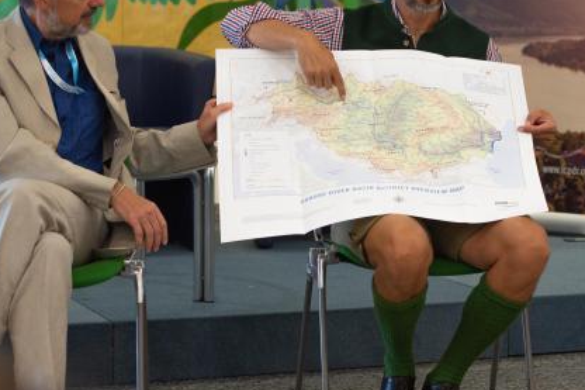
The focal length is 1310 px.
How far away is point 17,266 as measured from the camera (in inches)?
115

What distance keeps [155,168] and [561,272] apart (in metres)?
1.93

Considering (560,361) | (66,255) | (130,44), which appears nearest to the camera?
(66,255)

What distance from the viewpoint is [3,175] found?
309 centimetres

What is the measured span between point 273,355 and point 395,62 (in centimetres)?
107

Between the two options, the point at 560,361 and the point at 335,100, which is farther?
the point at 560,361

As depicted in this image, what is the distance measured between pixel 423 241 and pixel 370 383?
0.85 m

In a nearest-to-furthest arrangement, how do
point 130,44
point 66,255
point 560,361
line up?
point 66,255
point 560,361
point 130,44

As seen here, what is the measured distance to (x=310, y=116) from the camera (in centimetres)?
332

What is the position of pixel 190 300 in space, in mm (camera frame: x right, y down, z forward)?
(-321, 332, 4124)

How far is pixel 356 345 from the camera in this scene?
159 inches

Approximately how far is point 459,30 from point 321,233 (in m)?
0.65

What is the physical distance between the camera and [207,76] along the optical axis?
4.87 m

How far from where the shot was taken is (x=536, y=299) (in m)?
4.20

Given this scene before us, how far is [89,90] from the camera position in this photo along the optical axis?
3.27 meters

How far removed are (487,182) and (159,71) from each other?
95.1 inches

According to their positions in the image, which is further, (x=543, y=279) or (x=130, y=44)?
(x=130, y=44)

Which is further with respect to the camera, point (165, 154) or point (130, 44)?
point (130, 44)

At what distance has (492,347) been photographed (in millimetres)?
3945

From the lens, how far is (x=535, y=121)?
132 inches

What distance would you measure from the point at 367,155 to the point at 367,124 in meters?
0.09

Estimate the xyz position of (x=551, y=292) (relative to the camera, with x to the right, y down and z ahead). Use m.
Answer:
(0.85, 0.32, 4.28)

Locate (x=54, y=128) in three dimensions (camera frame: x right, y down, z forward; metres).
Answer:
(-0.58, -0.16, 3.19)
